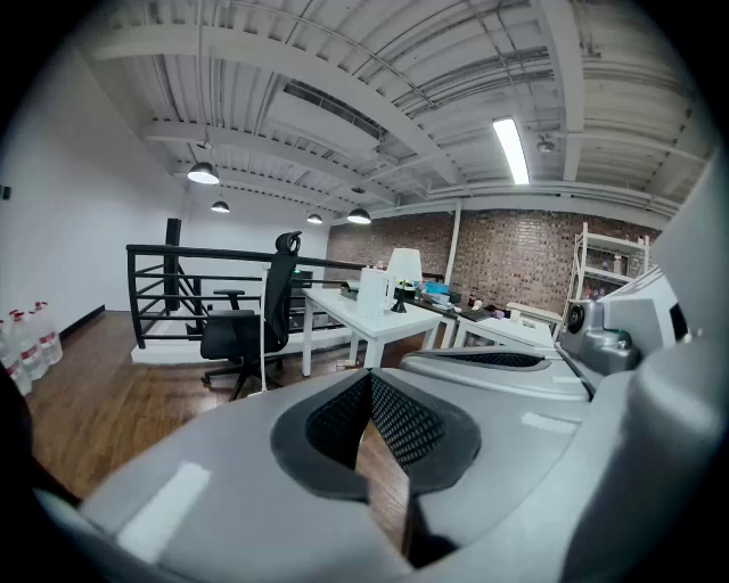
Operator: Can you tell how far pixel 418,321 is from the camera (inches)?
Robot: approx. 33.6 inches
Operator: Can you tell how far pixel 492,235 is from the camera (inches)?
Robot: approx. 106.9 inches
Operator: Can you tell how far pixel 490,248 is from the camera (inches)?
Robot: approx. 108.7 inches
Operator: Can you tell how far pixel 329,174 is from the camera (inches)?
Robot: approx. 123.0 inches
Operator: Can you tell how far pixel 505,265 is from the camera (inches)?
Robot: approx. 101.1 inches
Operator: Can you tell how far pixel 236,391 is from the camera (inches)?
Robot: approx. 35.8 inches
